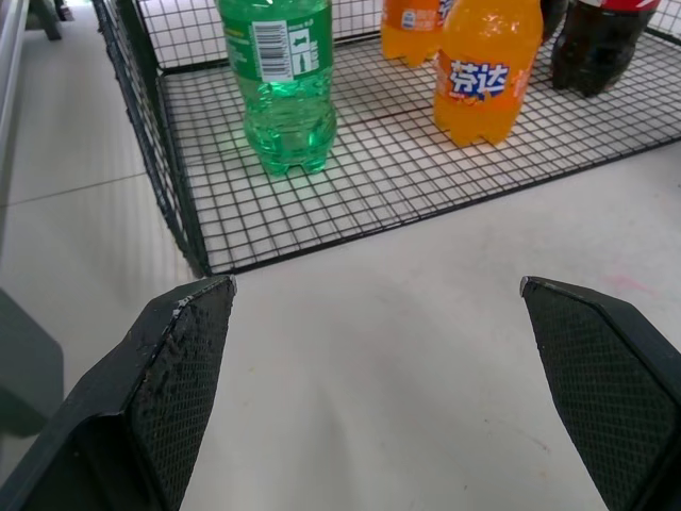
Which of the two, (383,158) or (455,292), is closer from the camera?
(455,292)

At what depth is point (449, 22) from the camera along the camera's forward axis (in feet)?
0.841

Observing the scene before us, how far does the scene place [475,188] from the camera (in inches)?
10.54

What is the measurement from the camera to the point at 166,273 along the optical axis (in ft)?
0.737

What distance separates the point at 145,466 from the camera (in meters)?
0.061

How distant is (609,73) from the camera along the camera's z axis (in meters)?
0.323

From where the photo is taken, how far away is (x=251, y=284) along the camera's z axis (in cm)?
21.7

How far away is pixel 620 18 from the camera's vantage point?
0.958 ft

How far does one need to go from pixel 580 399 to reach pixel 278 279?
0.161 metres

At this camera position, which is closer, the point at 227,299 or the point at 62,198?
the point at 227,299

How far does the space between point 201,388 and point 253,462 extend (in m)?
0.095

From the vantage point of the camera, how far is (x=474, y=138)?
0.965ft

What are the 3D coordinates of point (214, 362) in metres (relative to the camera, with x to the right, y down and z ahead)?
(-0.026, 0.022, 0.086)

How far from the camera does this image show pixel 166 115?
1.120ft

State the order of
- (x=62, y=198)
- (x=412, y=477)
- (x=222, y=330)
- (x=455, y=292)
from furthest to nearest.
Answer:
1. (x=62, y=198)
2. (x=455, y=292)
3. (x=412, y=477)
4. (x=222, y=330)

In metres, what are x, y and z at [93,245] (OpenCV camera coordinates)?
(-0.144, -0.007, 0.242)

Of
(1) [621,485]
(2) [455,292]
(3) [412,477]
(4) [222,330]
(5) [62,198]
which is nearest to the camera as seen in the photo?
(1) [621,485]

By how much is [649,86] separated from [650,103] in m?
0.031

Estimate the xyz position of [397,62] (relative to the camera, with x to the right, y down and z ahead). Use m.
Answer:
(0.053, -0.183, 0.390)

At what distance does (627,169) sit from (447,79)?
13.5 centimetres

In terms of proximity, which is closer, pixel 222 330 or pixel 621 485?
pixel 621 485

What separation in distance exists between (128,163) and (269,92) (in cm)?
13.1

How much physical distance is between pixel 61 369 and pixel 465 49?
275mm
